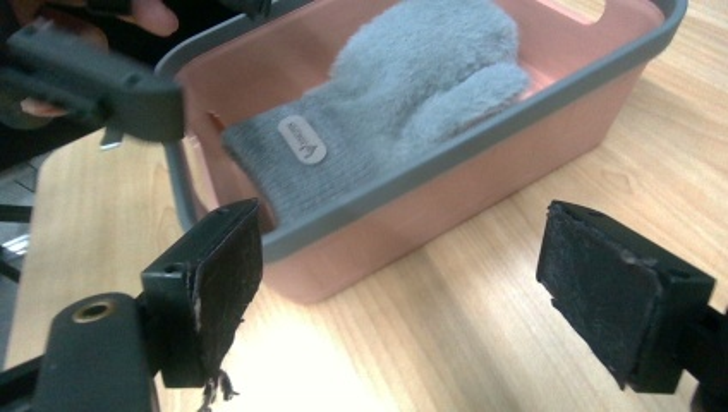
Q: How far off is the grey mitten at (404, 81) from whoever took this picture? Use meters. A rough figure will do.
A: 0.22 meters from the camera.
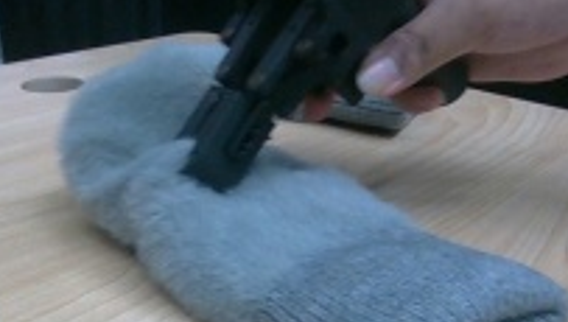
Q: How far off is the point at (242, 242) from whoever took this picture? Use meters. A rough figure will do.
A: 0.22 meters from the camera.
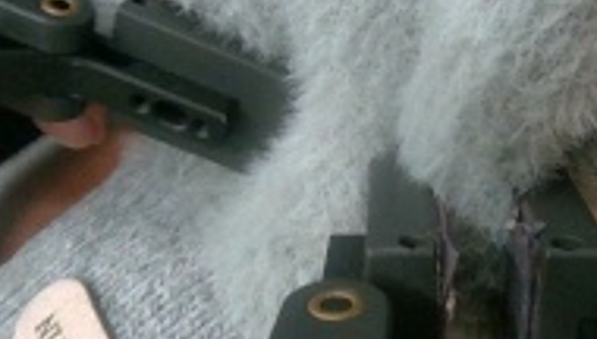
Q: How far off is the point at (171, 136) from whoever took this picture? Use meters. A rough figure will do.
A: 0.13 meters from the camera.
